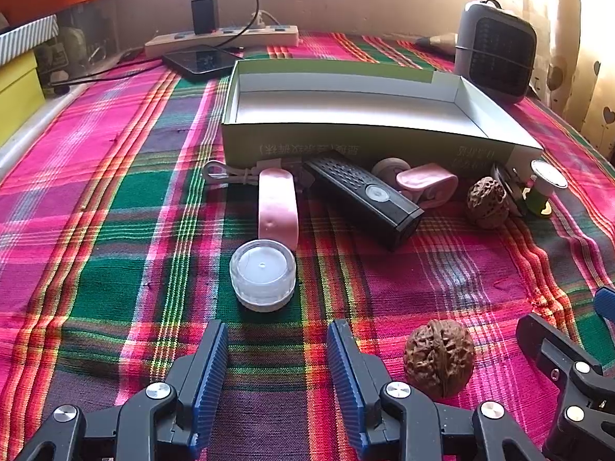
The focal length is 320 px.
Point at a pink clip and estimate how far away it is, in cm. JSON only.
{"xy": [278, 207], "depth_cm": 14.6}
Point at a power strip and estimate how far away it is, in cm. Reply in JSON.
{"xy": [220, 36], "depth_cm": 42.0}
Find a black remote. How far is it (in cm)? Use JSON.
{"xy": [363, 199], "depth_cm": 15.0}
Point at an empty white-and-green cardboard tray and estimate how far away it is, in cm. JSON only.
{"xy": [361, 102], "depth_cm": 27.3}
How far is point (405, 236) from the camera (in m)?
0.15
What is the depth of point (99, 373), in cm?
11.3
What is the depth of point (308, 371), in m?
0.12
